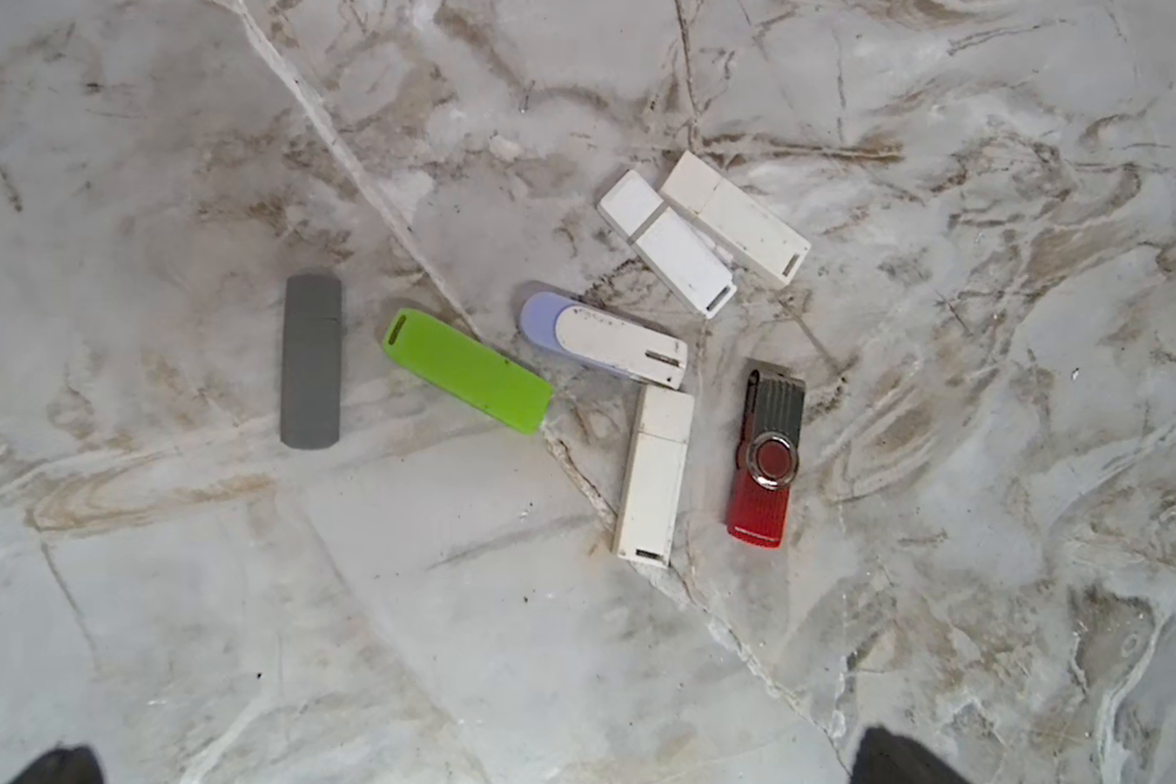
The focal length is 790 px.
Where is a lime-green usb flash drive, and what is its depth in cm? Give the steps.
Pixel: (465, 368)
Edge pixels: (390, 326), (544, 412)
Span in the image = √((544 − 390)² + (412 − 326)²) = 176 px
Real span ≈ 5.7 cm
Distance from the camera = focal length × real span ÷ span in the image = 790 × 5.7 ÷ 176 = 25.6 cm
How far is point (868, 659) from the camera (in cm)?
27.1
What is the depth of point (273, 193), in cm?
27.0
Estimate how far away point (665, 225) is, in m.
0.28
